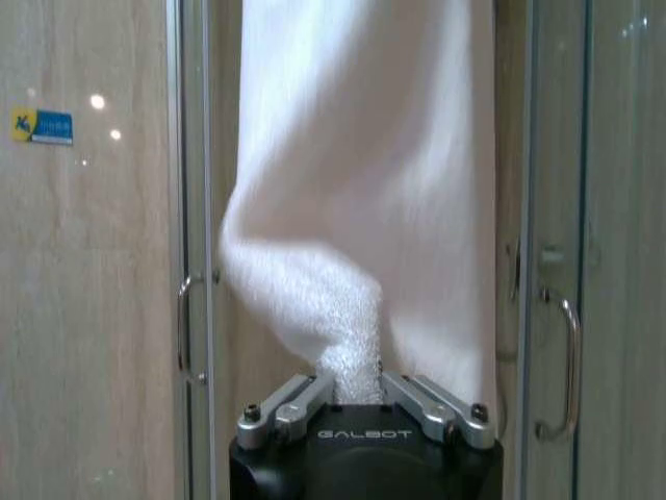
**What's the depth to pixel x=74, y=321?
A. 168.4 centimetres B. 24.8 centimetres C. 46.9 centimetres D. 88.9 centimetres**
D. 88.9 centimetres

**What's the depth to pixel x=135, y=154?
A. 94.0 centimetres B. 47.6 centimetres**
A. 94.0 centimetres

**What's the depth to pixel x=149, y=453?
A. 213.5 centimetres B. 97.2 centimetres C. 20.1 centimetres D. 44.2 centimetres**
B. 97.2 centimetres

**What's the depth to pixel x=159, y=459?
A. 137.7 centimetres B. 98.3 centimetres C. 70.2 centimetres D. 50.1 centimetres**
B. 98.3 centimetres

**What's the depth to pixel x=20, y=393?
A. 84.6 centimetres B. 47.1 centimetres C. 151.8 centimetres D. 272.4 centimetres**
A. 84.6 centimetres

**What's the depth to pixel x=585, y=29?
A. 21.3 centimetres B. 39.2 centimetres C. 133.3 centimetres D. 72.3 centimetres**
B. 39.2 centimetres

